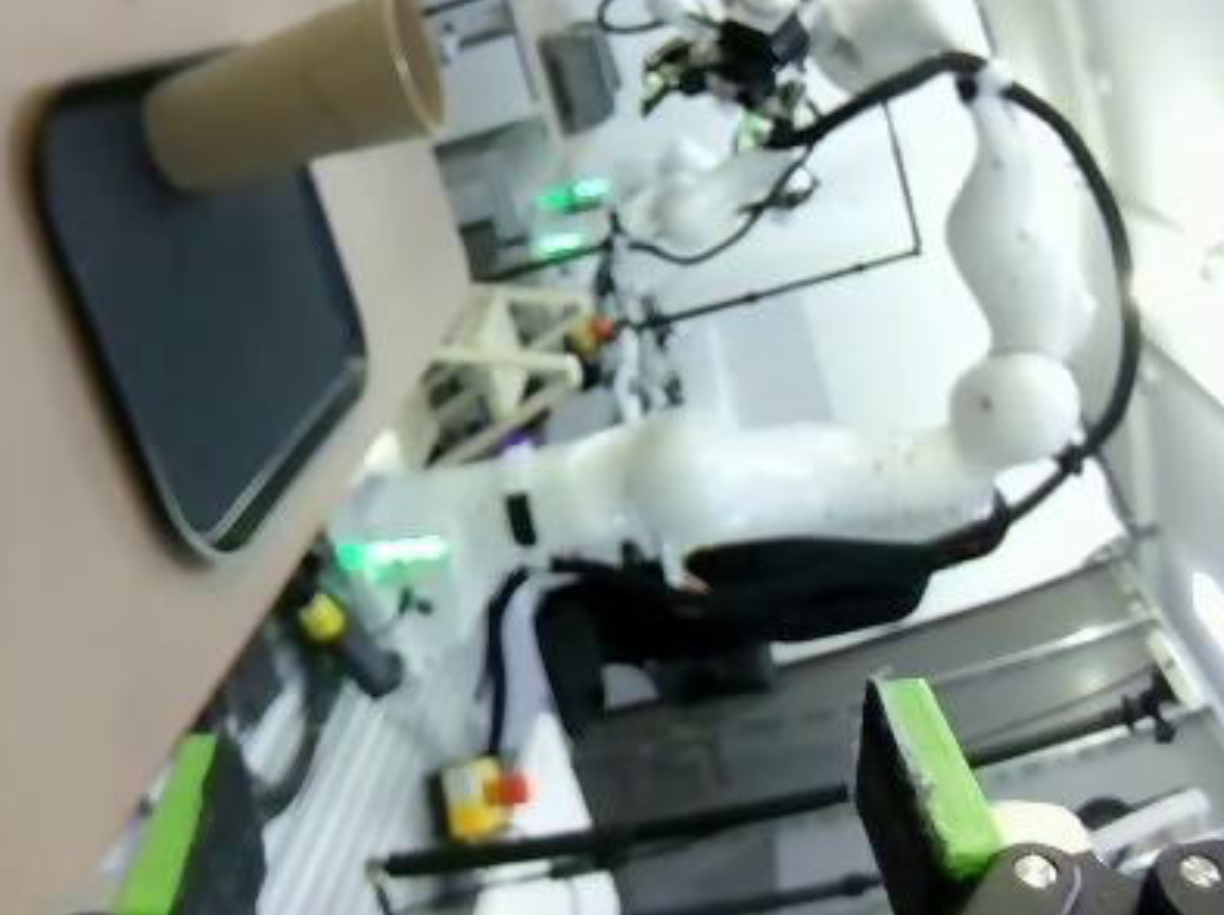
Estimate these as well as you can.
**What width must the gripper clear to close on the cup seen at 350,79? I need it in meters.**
It measures about 0.069 m.

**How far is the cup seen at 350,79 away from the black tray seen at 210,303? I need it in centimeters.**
Straight line: 16.6 cm.

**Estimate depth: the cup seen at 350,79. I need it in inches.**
Roughly 22.5 in from the viewpoint.

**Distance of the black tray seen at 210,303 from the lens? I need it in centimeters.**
Estimated at 65.3 cm.

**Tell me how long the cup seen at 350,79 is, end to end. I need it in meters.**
0.171 m or so.

